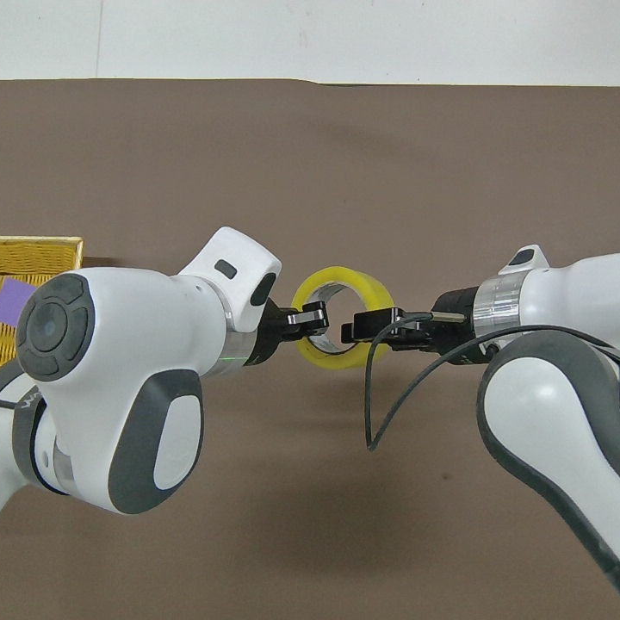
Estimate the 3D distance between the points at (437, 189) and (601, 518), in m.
0.64
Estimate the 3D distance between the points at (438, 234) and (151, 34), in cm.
55.7
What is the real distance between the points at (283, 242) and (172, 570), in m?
0.49
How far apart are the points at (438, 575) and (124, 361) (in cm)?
61.8
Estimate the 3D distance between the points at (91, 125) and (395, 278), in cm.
53.1
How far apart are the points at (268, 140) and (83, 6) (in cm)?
37.4
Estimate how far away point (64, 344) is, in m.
0.37
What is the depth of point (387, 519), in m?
0.84
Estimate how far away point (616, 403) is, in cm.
37.1
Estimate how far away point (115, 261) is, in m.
0.89
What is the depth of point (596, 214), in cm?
90.1
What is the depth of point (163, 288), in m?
0.43
